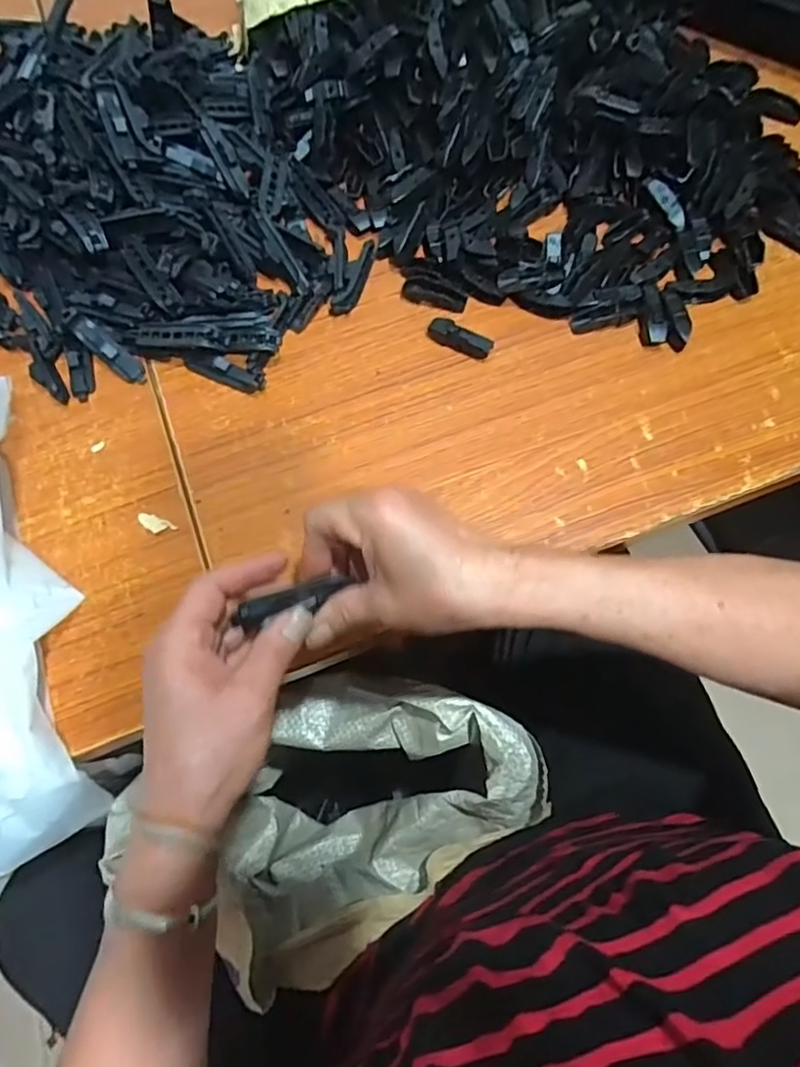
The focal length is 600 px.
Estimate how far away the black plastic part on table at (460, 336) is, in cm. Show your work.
Edge pixels: (429, 324), (489, 355)
Real span: about 5.4 cm
Apparent span = sqrt((489 - 429)^2 + (355 - 324)^2) = 68 px
Depth = focal length * real span / apparent span = 600 * 5.4 / 68 = 47.6 cm
